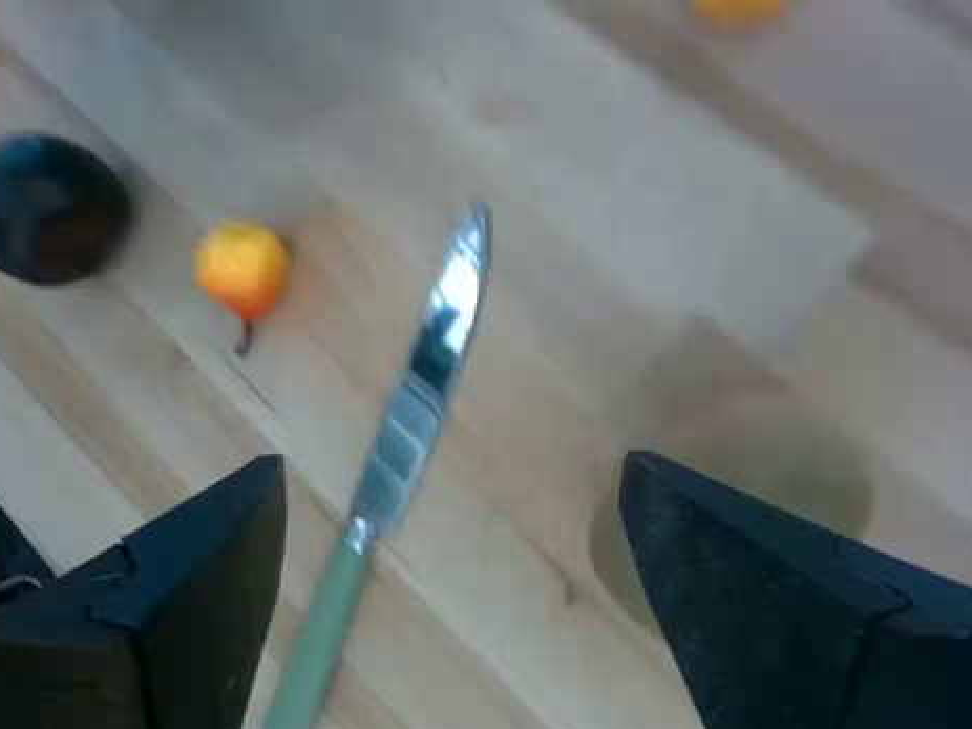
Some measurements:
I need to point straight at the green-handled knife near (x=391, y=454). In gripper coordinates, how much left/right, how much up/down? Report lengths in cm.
It's 1.6 centimeters left and 5.5 centimeters down.
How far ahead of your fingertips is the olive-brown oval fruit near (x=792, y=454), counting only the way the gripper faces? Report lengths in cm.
7.4 centimeters.
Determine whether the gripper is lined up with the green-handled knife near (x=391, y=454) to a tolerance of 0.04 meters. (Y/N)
N.
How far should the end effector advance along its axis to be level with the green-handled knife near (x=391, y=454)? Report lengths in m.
Approximately 0.120 meters.
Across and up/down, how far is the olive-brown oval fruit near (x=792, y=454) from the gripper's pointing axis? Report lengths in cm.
Shift 9.7 centimeters right and 3.1 centimeters down.
